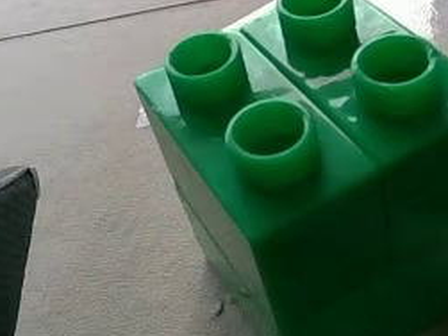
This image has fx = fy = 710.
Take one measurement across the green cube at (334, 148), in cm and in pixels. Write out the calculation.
True size: about 5.1 cm
Edge pixels: (248, 16), (443, 317)
Apparent size = sqrt((443 - 248)^2 + (317 - 16)^2) = 359 px
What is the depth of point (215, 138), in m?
0.085
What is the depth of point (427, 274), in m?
0.092
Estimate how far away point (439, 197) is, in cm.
8.7
